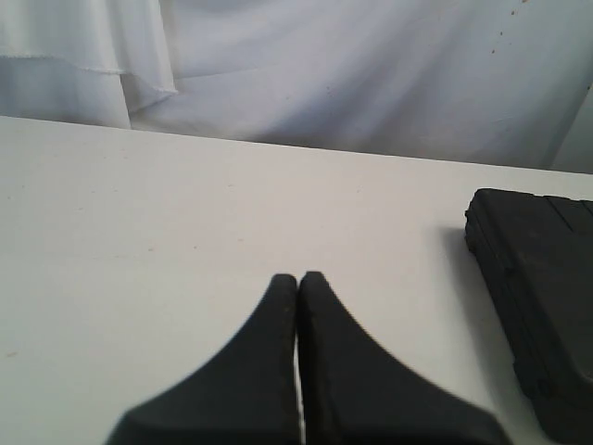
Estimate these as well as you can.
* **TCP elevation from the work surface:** 7.5 inches.
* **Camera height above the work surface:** 10.9 inches.
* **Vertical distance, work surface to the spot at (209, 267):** 0.0 inches.
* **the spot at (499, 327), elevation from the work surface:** 0.0 inches.
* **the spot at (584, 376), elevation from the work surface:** 2.3 inches.
